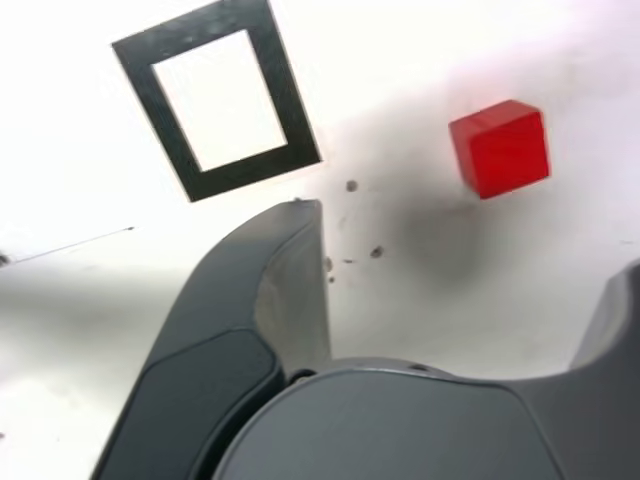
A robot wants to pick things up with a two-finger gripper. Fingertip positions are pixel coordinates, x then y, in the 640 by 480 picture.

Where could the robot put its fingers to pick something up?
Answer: [[427, 187], [554, 89]]

